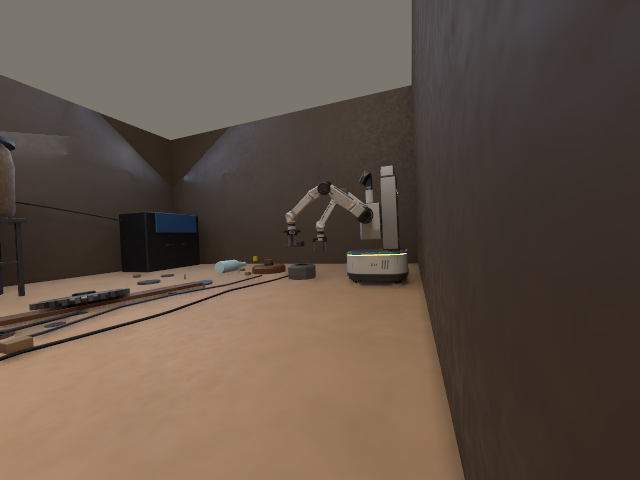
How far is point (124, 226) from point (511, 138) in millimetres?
4525

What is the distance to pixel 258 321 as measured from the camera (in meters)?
1.232

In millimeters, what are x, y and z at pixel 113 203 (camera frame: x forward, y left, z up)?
(3738, 3061, 541)

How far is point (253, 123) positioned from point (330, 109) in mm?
1298

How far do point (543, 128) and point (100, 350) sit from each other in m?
1.362

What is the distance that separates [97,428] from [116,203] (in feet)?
13.854

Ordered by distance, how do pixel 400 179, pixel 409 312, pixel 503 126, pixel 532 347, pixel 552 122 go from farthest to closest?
pixel 400 179, pixel 409 312, pixel 503 126, pixel 532 347, pixel 552 122

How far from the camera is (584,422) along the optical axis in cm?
11.0

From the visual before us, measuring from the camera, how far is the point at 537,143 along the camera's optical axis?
14.2 centimetres

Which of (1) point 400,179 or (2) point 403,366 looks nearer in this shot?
(2) point 403,366

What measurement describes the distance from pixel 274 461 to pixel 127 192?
467.6 cm

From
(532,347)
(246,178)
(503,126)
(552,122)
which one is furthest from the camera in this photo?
(246,178)

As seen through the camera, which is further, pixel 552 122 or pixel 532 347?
pixel 532 347

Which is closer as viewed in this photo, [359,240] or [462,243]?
[462,243]

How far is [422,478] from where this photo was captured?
1.355 feet

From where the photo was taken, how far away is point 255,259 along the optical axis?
375.5 cm

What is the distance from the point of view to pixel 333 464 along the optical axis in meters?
0.445

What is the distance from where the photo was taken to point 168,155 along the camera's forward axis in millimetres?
4622

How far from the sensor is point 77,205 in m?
3.332

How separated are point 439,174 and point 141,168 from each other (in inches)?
192.78

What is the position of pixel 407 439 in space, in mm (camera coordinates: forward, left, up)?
(492, -171, -389)

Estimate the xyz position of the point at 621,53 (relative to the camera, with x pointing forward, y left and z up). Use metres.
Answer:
(0.085, -0.101, 0.063)

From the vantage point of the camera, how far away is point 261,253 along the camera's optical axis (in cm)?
407.3
